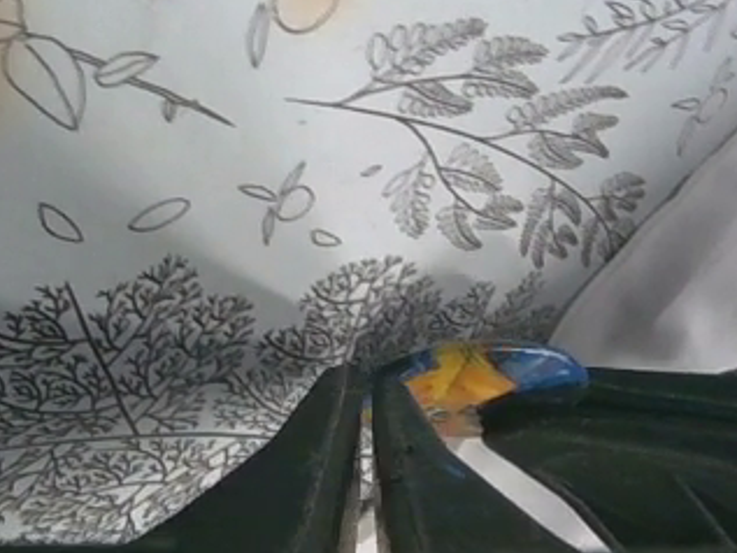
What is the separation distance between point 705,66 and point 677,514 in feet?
0.283

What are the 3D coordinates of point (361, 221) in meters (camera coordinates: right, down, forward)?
(-0.001, -0.008, 0.132)

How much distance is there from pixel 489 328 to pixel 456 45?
0.078m

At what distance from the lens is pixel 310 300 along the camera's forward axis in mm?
138

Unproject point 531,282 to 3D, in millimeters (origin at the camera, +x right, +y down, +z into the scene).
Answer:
(32, 1, 180)

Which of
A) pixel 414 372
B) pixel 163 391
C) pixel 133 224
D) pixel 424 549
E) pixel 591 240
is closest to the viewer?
pixel 424 549

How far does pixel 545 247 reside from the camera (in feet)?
0.569

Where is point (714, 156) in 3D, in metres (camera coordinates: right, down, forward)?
(0.073, -0.025, 0.191)

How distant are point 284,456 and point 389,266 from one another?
0.048m

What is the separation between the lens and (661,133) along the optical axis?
0.171 meters

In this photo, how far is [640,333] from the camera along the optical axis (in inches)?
8.88

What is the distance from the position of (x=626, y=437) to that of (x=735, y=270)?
0.319 feet

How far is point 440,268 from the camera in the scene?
0.506ft

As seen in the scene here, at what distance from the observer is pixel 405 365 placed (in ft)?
0.531

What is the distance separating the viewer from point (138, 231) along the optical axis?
0.349 ft

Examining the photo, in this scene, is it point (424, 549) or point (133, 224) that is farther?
point (133, 224)

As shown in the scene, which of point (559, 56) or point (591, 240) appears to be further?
point (591, 240)

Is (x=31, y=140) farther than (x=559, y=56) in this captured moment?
No

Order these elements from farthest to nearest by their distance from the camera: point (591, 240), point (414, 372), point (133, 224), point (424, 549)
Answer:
point (591, 240) → point (414, 372) → point (133, 224) → point (424, 549)

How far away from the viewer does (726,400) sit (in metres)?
0.173

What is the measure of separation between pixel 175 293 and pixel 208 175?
1.9 centimetres

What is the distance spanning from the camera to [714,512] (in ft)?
0.575

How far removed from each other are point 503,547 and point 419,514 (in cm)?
1.1
